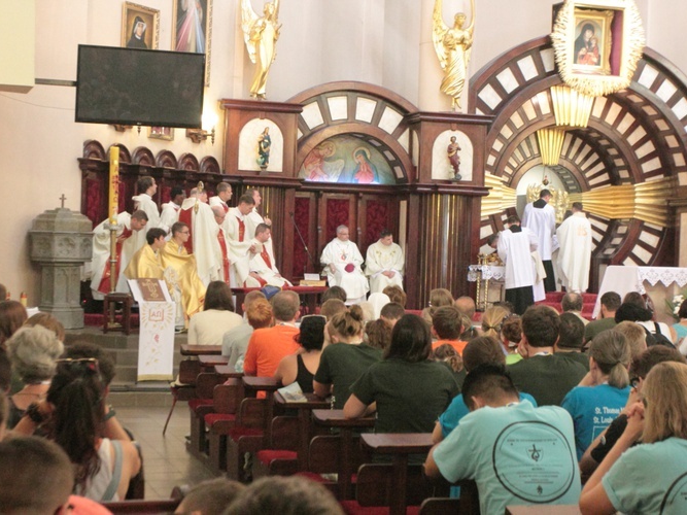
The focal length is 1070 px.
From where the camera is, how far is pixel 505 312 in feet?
24.5

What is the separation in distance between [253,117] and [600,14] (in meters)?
6.39

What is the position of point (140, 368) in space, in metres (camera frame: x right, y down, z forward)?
(-2.08, 1.14, 11.06)

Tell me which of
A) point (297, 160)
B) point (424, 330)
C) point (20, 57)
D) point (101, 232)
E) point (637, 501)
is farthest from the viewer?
point (297, 160)

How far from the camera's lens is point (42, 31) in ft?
41.9

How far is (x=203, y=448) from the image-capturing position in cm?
841

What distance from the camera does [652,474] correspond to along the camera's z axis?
3.43 meters

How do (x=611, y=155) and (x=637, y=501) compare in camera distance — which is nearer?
(x=637, y=501)

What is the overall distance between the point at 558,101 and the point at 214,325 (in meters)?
10.3

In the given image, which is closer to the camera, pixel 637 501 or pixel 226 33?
pixel 637 501

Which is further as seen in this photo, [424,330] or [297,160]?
[297,160]

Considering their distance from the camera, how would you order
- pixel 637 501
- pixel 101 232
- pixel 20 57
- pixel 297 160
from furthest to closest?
pixel 297 160
pixel 101 232
pixel 20 57
pixel 637 501

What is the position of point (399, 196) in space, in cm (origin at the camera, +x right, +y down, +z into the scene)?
(90, -99, 1735)

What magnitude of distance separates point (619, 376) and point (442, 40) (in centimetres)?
1246

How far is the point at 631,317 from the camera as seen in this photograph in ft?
25.9

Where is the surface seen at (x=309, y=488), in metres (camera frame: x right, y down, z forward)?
(-0.05, 0.37, 1.71)

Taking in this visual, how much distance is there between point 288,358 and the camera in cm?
677

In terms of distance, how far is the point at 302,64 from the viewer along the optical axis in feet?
59.9

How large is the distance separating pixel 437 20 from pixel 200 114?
5944mm

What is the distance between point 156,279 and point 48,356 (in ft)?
24.6

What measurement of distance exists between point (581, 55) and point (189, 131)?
682 centimetres

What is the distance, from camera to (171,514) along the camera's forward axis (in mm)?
2893

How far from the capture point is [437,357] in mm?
5879
